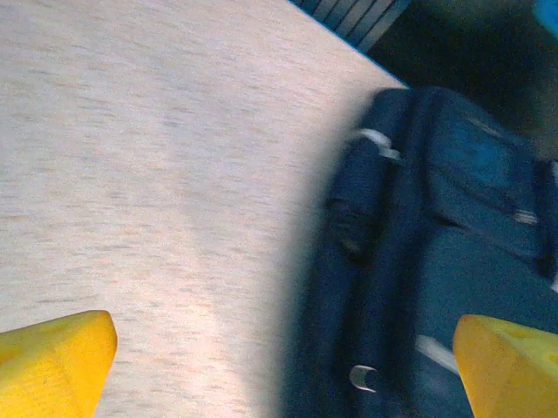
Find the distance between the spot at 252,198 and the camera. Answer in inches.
11.6in

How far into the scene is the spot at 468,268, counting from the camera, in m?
0.245m

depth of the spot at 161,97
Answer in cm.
28.8cm

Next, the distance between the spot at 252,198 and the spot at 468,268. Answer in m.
0.176m

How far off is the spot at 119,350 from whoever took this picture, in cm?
21.2cm

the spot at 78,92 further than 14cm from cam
yes

